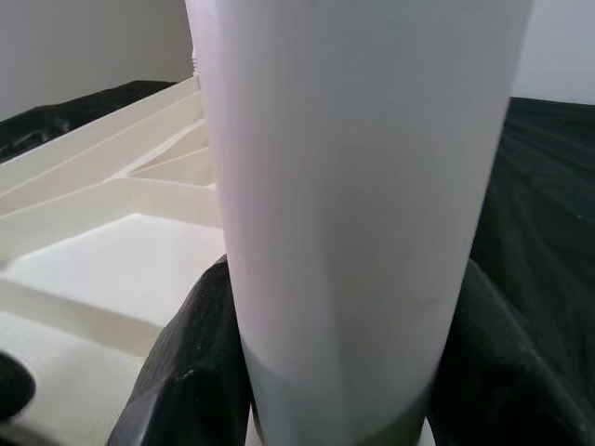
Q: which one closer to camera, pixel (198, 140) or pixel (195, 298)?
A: pixel (195, 298)
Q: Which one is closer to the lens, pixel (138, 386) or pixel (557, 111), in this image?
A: pixel (138, 386)
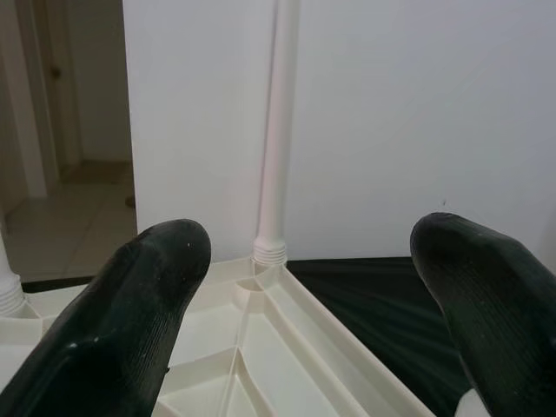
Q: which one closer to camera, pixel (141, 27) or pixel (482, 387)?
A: pixel (482, 387)
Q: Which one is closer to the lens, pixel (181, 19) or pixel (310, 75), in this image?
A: pixel (181, 19)
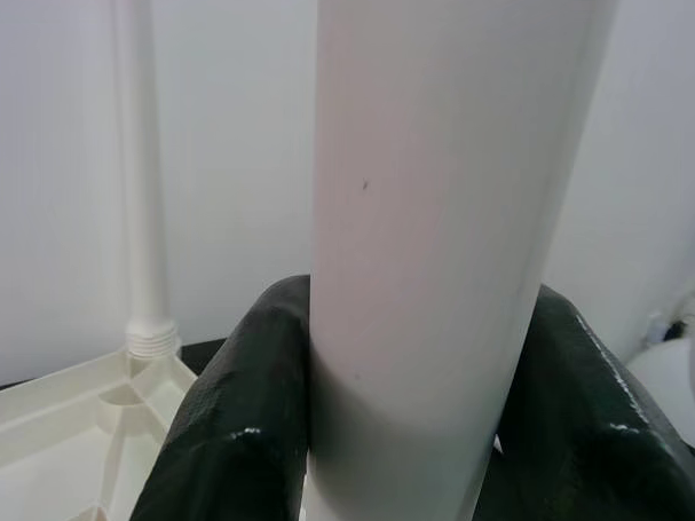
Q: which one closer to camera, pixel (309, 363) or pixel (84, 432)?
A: pixel (309, 363)
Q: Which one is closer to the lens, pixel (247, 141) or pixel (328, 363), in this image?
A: pixel (328, 363)
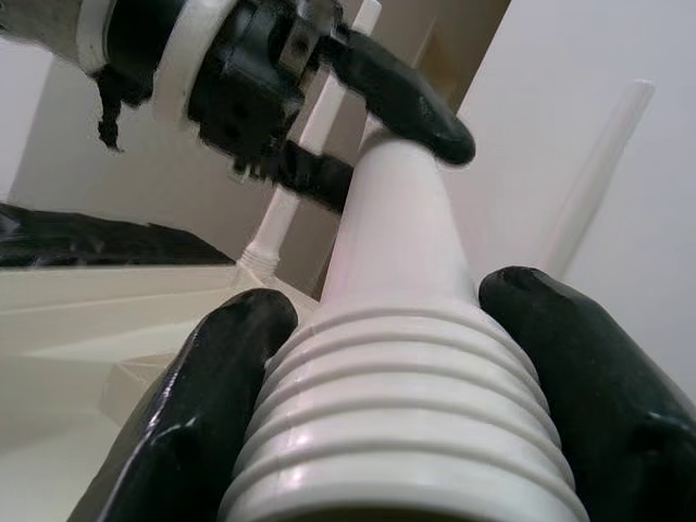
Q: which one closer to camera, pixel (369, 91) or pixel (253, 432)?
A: pixel (253, 432)
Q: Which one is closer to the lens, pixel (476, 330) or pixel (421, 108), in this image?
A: pixel (476, 330)
